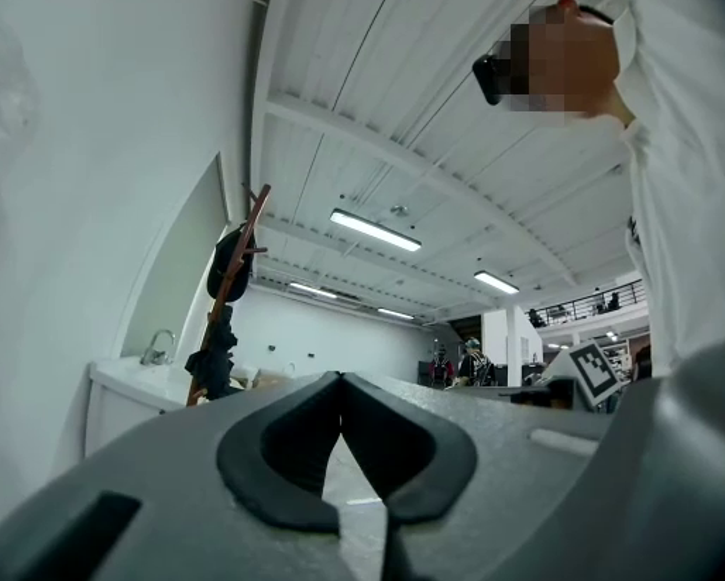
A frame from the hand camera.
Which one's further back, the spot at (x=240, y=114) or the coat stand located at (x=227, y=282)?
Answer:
The spot at (x=240, y=114) is deeper.
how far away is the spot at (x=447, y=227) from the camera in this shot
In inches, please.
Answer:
I'd estimate 108.7 in.
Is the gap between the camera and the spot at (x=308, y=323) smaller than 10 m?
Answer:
yes
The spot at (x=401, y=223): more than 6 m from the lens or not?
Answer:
no
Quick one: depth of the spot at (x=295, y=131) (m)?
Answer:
It's 1.602 m away.
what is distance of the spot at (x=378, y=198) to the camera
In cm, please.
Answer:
Roughly 239.5 cm.
